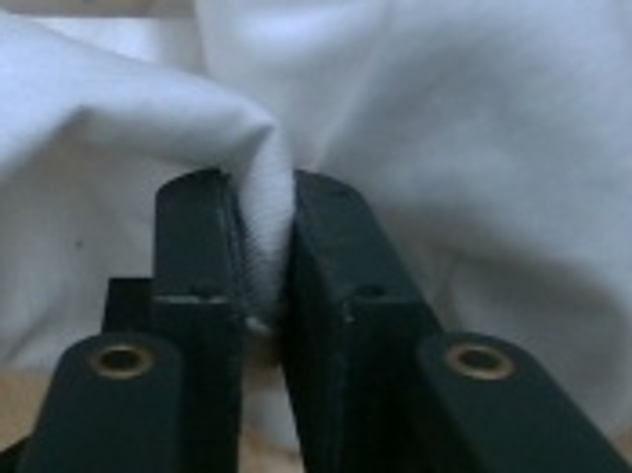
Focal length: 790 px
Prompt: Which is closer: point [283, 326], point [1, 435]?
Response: point [283, 326]

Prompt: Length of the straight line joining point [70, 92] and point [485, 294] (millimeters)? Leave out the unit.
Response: 57

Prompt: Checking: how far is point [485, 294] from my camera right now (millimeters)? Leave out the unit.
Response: 105

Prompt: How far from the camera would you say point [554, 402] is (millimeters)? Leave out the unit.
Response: 67

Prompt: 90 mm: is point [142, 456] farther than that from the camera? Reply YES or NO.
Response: NO

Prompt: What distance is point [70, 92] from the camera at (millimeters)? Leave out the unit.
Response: 84

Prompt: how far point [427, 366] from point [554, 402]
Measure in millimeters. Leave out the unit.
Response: 10

